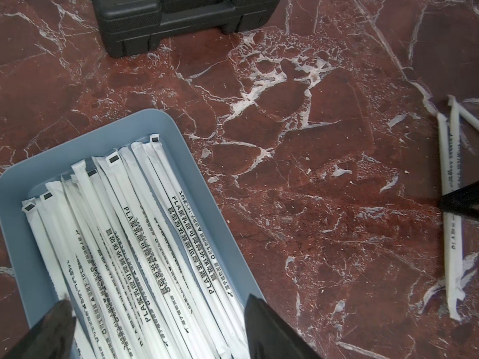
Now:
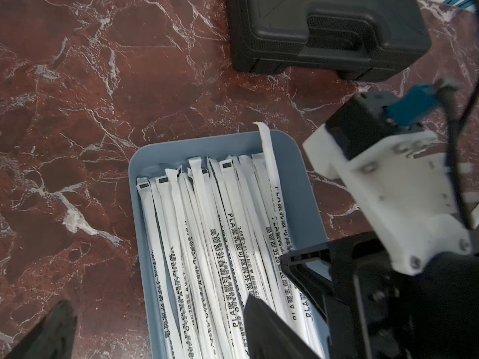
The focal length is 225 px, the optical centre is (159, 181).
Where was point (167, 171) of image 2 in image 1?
[48, 184]
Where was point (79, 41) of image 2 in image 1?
out of view
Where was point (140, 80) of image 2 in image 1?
[14, 98]
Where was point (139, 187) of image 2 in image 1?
[25, 210]
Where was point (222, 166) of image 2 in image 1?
[109, 161]
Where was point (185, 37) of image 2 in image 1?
[54, 40]
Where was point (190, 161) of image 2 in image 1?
[73, 166]
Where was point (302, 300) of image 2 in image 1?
[218, 270]
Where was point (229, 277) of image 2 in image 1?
[134, 272]
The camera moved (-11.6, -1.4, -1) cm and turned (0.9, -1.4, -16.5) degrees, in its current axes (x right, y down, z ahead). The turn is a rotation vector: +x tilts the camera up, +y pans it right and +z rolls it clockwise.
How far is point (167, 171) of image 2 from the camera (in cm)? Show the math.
In image 1: (48, 184)
Lens distortion: small
Corrected for the turn = (48, 184) rotated by (-0.9, 1.4, 16.5) degrees = (58, 157)
Parallax in x = 58 - 167 = -109 px
Pixels from centre = 58 - 159 = -101 px
Depth = (focal length * move right - pixels from centre * move ahead) / parallax = (225 * (-11.6) - (-101) * (-1)) / (-109) = (-2610 - 101) / (-109) = -2711 / (-109) = 24.9 cm
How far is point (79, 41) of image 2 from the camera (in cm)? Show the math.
In image 1: out of view, so can't triangulate
Depth ≈ 30.3 cm
